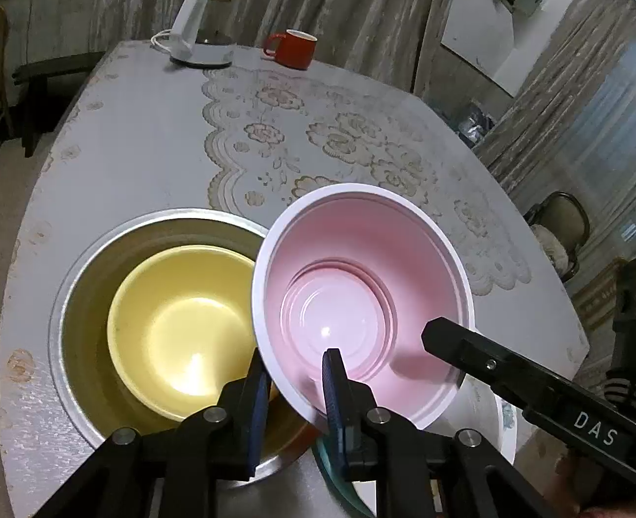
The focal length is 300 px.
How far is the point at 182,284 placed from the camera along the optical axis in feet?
0.637

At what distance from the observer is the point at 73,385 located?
0.105 metres

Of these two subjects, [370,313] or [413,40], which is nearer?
[370,313]

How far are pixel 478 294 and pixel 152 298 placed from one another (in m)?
0.385

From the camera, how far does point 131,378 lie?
132mm

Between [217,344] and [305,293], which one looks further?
[217,344]

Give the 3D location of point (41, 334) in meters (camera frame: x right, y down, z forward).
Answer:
(-0.200, 0.051, 0.144)

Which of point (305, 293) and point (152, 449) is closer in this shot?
point (152, 449)

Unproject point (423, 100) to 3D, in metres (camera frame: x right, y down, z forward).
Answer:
(0.736, -1.090, 1.776)

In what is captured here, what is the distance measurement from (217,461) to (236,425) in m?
0.013

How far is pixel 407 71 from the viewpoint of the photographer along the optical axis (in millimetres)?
1616

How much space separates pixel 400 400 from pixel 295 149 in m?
0.345

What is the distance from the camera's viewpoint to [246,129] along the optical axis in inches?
14.97

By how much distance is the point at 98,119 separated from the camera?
29.0cm

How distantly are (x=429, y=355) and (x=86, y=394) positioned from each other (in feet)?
0.612

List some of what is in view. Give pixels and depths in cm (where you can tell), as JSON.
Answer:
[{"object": "yellow bowl", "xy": [181, 322], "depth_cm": 19.0}, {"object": "white kettle", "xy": [206, 27]}, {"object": "metal bowl", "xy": [76, 288], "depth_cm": 13.4}, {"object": "pink bowl", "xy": [363, 297], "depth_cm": 17.7}, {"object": "red mug", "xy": [292, 49], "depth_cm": 58.0}]

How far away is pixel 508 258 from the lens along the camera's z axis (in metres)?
0.482

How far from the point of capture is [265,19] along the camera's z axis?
135.1 cm
